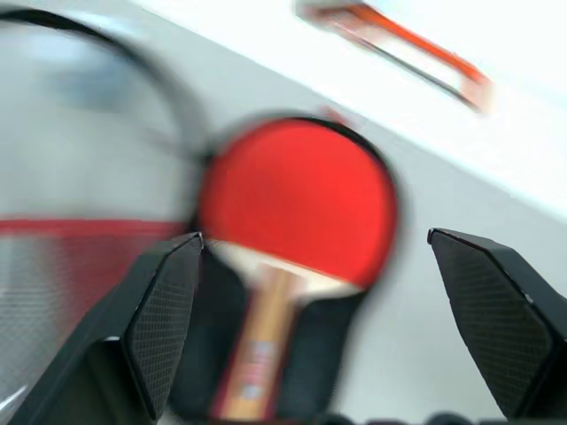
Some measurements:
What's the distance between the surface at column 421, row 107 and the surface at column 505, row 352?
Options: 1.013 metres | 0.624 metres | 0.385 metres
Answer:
0.385 metres
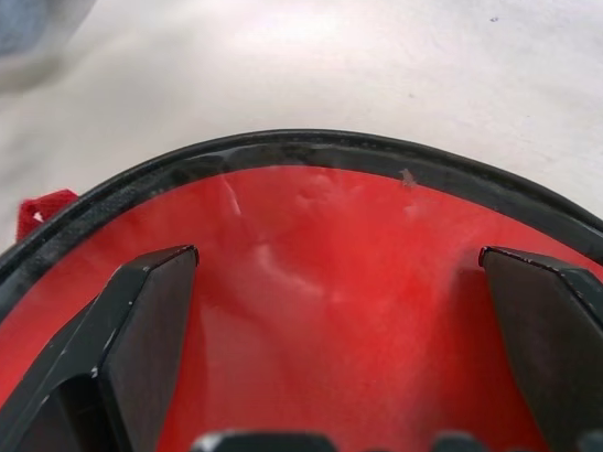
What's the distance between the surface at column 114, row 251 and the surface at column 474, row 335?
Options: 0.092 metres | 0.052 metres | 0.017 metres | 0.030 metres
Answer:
0.092 metres
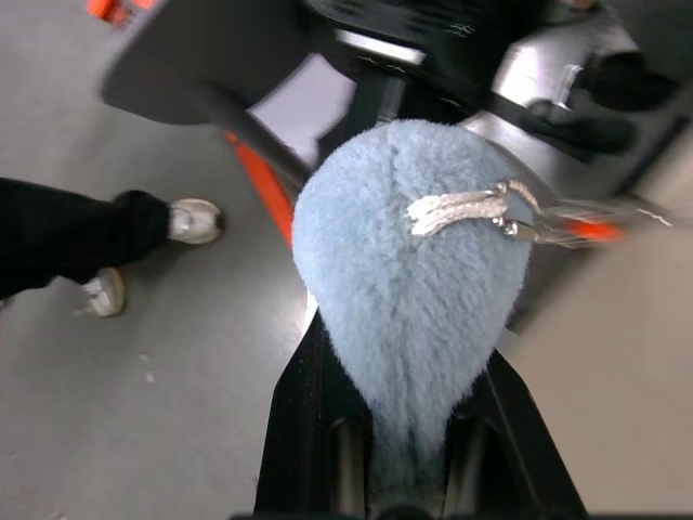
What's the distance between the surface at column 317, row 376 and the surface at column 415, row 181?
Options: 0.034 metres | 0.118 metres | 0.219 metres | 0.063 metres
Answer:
0.034 metres
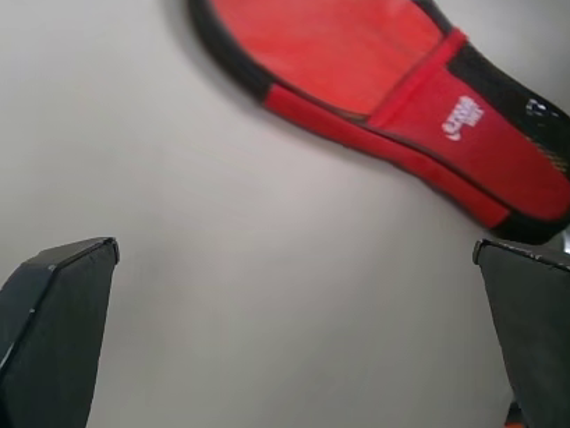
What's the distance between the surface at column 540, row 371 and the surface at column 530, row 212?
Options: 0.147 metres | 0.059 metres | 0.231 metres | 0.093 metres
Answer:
0.231 metres
